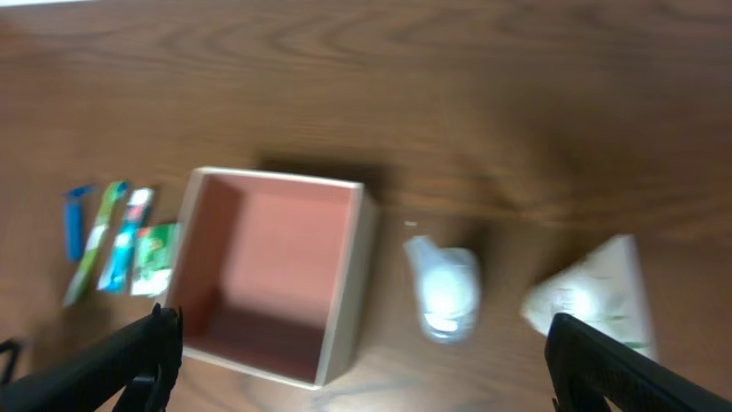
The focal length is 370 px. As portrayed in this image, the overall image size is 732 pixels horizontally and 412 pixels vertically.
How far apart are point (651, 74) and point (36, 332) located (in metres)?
0.857

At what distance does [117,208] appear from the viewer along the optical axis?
1.789ft

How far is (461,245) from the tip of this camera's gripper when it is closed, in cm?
33.3

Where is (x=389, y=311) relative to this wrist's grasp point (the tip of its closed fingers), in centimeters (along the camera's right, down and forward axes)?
(3.0, 8.4, 31.5)

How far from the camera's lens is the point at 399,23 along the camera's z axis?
50.9 centimetres

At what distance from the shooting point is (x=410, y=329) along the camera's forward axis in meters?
0.400

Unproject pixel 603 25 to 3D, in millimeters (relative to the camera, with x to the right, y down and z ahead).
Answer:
(286, -212, 436)

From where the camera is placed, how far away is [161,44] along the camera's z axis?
2.032 ft

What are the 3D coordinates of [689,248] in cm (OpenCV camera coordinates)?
(31.5, 4.3, 35.5)

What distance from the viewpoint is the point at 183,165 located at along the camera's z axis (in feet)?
1.761

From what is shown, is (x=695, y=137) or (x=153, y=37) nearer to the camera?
(x=695, y=137)

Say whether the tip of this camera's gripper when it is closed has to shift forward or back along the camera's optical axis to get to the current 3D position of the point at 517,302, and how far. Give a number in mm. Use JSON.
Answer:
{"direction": "forward", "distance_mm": 285}

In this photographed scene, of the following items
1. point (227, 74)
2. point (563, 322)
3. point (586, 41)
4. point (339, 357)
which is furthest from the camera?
point (227, 74)

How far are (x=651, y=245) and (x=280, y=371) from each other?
0.384 meters

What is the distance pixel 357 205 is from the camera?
0.366 metres

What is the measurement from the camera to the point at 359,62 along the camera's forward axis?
20.04 inches

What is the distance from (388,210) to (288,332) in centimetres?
18.4

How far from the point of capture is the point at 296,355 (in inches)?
16.60

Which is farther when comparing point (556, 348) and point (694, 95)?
point (694, 95)

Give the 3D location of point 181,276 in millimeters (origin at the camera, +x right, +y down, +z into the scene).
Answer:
(-201, 80, 410)

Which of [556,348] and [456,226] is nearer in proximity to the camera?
[556,348]

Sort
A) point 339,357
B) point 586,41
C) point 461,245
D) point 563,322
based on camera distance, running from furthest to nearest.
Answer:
point 586,41, point 461,245, point 339,357, point 563,322

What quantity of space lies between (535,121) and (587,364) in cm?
40.1

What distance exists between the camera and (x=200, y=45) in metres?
0.595

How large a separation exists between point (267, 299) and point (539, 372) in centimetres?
30.5

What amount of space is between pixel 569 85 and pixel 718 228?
0.672ft

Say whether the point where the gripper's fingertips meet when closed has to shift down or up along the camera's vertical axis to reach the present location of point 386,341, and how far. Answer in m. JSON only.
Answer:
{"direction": "down", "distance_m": 0.114}
